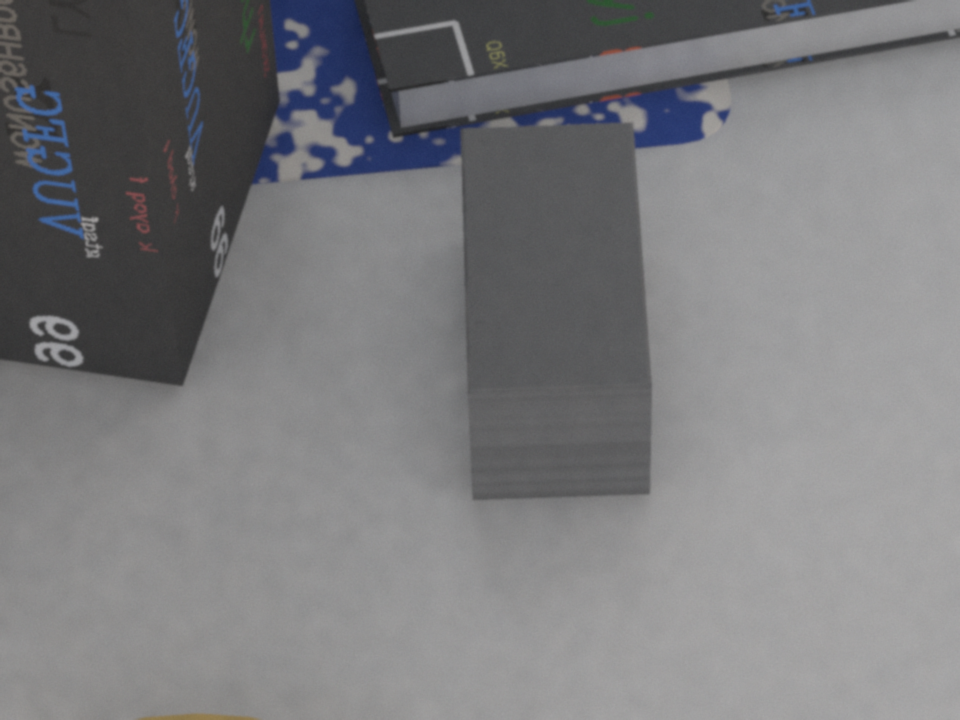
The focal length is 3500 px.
The block seen at (555, 312) appears at a camera distance of 62.0 cm.
The camera is separated from the surface at (53, 555) by 62.7 cm.
The actual distance between the surface at (641, 441) and the surface at (322, 523) is close to 6.0 cm.
